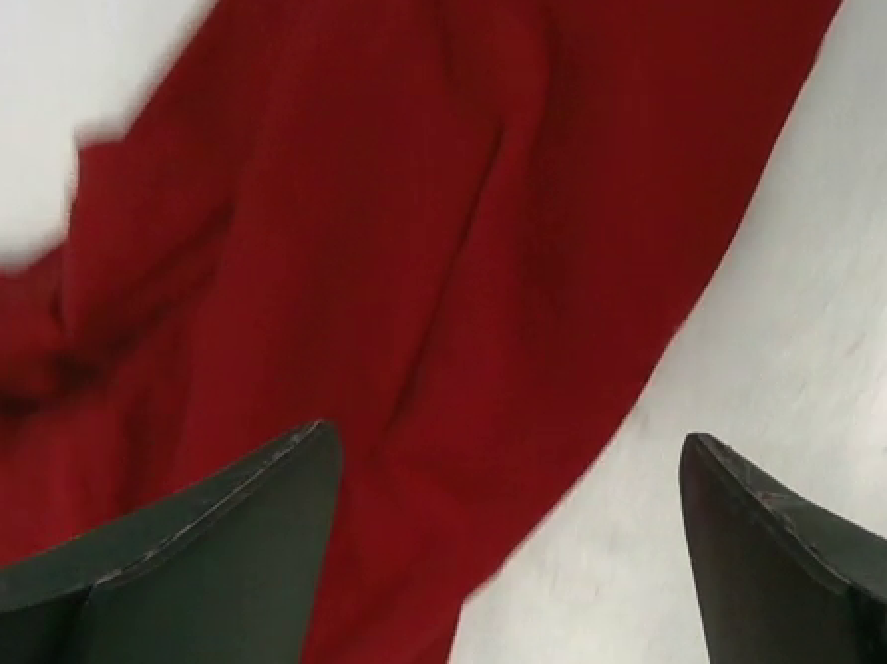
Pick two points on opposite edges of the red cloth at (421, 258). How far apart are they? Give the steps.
True size ≈ 21.7 cm
Opposite edges: (151, 94), (639, 390)
Size in pixels = √((639 − 151)² + (390 − 94)²) = 571 px
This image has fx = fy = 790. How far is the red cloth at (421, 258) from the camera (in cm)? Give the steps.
Depth = focal length × true size ÷ size in pixels = 790 × 21.7 ÷ 571 = 30.0 cm
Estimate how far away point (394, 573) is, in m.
0.320
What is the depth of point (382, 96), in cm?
28.1
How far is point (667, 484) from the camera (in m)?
0.301
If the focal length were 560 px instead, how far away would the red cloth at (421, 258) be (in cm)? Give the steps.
Depth = focal length × true size ÷ size in pixels = 560 × 21.7 ÷ 571 = 21.3 cm
